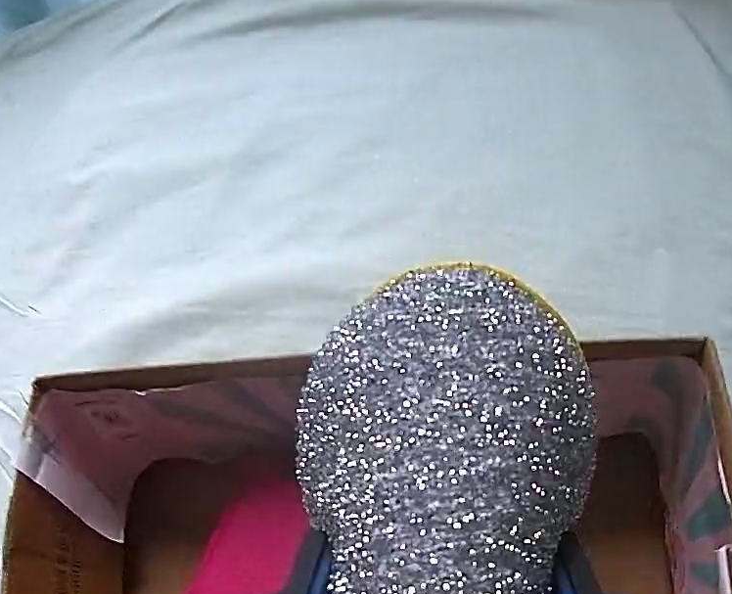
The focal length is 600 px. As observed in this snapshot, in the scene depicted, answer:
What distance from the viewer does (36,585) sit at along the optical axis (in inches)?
8.71

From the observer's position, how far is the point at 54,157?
50.5 cm

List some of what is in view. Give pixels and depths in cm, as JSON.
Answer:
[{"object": "box", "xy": [729, 473], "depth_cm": 17.9}, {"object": "pale green bedsheet", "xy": [337, 120], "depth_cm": 43.7}]

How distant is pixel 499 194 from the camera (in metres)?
0.371

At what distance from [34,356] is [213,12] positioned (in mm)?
382

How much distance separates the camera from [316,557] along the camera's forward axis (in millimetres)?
98

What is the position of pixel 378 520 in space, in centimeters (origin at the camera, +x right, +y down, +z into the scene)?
(0.2, 3.7, 9.6)

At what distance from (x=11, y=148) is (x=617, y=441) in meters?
0.611

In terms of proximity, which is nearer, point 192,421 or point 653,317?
point 192,421

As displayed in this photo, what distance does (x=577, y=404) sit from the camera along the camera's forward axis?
4.09 inches

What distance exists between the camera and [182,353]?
13.71 inches

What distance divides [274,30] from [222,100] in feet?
0.321

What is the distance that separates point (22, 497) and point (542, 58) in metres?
0.450

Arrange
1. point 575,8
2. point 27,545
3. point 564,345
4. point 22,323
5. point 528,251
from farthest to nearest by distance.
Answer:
point 575,8 > point 22,323 > point 528,251 > point 27,545 > point 564,345

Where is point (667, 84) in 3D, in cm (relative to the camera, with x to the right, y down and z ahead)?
(22.4, -17.2, 40.2)

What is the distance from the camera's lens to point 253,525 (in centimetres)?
25.1

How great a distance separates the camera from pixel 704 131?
37.3 cm

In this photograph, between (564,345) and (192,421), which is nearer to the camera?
(564,345)
